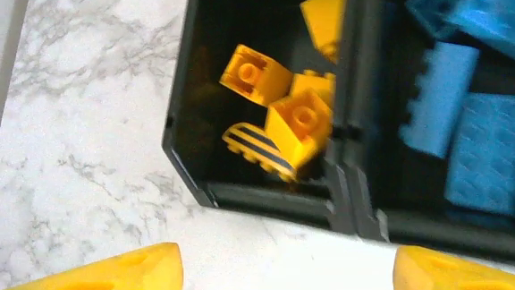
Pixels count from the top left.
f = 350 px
Lining my fingers up with the black bins at (358, 209) takes a sideways move of 3.7cm right.
The depth of the black bins at (358, 209) is 18.8cm.
